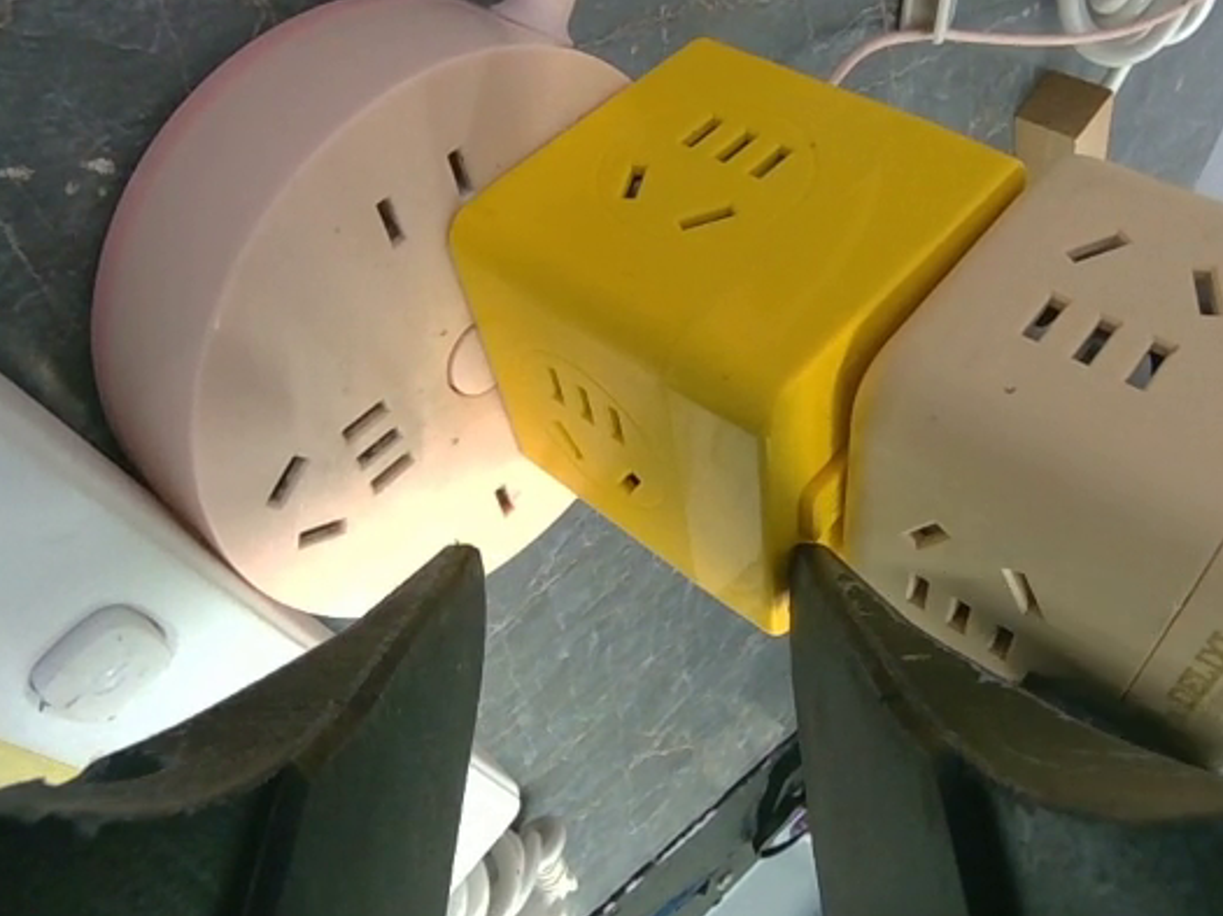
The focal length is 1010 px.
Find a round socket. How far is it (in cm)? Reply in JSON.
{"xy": [280, 313], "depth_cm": 13.0}
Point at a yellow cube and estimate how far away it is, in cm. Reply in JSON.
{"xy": [704, 252], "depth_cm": 13.2}
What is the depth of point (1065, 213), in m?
0.13
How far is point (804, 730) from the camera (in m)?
0.13
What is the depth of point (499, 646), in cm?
27.1
